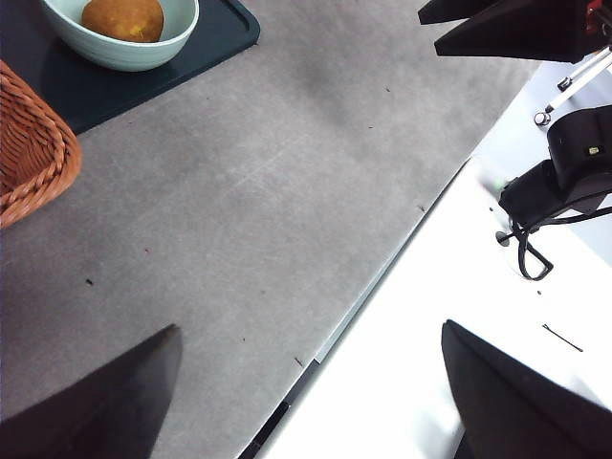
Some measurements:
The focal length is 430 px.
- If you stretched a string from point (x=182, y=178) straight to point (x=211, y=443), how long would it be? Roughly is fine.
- about 8 in
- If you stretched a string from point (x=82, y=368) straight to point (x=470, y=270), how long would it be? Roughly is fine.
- about 14 in
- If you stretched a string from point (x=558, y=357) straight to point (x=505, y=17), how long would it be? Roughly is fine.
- about 14 in
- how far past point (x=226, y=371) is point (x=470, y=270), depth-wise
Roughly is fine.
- about 6 in
